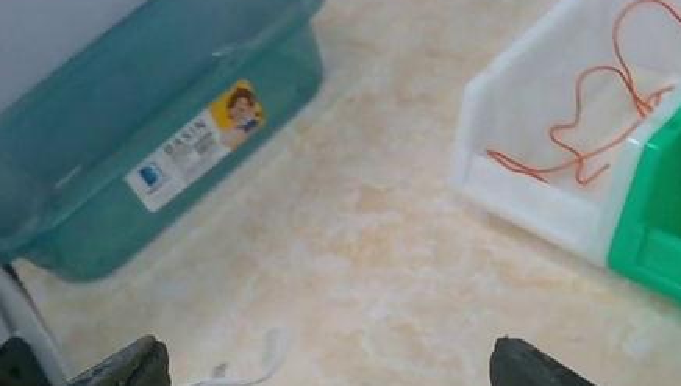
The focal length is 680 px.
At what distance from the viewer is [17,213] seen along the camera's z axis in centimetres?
66.6

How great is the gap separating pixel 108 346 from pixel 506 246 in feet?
0.994

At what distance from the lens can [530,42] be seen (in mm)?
421

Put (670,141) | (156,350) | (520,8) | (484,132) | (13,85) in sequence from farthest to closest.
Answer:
(13,85) > (520,8) > (484,132) > (670,141) > (156,350)

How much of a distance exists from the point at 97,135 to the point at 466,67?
385mm

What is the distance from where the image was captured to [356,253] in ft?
1.526

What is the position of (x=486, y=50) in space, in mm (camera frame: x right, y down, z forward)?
(121, -117, 571)

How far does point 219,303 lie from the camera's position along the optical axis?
48.7 cm

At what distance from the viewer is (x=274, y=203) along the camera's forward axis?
54.1cm

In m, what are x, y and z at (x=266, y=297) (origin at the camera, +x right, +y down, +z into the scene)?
(-0.052, 0.074, 0.471)

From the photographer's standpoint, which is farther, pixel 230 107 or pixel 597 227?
pixel 230 107

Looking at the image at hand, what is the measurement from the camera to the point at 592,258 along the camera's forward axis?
35.1cm

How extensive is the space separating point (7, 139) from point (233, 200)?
26.5cm

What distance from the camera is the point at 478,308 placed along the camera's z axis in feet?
1.290

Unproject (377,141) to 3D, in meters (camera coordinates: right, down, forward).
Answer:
(0.029, -0.040, 0.544)

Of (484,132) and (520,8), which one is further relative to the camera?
(520,8)

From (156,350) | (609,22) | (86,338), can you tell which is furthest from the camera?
(86,338)

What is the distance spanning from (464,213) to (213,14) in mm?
409

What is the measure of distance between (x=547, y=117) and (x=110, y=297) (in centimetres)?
36.2

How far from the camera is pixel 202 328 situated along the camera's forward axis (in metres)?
0.475

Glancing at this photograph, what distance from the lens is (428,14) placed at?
65.1 centimetres

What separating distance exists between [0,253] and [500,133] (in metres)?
0.368
